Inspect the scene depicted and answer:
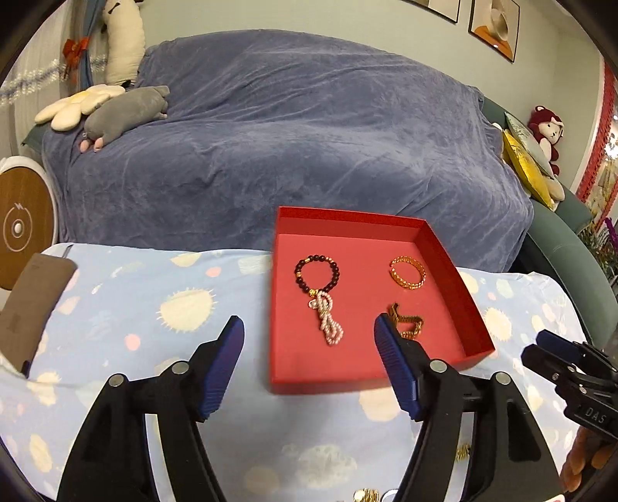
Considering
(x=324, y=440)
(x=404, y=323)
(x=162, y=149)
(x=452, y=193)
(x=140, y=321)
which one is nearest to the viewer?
(x=324, y=440)

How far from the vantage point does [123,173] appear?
575mm

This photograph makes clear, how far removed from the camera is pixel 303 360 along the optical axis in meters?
0.23

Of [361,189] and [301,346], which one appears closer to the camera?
[301,346]

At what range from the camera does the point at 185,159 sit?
0.60 m

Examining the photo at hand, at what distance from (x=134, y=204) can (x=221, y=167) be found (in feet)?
1.14

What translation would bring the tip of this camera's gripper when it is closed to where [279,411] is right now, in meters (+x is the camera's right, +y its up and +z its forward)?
(-0.028, -0.101, 0.053)

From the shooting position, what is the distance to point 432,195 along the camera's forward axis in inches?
28.22

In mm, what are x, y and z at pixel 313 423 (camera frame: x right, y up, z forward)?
(2, -147, 179)

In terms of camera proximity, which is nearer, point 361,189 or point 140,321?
point 140,321

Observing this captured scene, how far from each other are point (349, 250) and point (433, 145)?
2.877ft

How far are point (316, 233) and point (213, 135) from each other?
59.7cm

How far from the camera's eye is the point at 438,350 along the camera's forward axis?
24.6 cm

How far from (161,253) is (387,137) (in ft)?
3.02

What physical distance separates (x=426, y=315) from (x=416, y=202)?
549 mm

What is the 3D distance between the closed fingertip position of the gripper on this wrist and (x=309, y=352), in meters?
0.12

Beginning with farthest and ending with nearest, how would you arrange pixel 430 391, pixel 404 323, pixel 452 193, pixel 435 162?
pixel 435 162
pixel 452 193
pixel 404 323
pixel 430 391

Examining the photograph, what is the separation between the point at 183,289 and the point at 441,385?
0.28 metres

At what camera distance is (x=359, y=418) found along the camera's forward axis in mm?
186

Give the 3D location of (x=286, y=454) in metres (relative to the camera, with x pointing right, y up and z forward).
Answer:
(-0.021, -0.166, 0.154)

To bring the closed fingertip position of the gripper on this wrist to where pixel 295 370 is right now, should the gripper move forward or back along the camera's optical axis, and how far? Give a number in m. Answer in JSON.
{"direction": "forward", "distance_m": 0.086}

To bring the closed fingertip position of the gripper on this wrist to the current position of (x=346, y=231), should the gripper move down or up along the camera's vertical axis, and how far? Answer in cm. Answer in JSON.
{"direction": "up", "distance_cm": 7.8}

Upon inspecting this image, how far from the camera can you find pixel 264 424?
6.76 inches

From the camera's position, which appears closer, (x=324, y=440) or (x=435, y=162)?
(x=324, y=440)

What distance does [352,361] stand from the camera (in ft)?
0.76

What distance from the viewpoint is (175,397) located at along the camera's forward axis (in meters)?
0.06

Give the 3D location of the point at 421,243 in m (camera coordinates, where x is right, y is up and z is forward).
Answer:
(0.184, 0.026, 0.365)
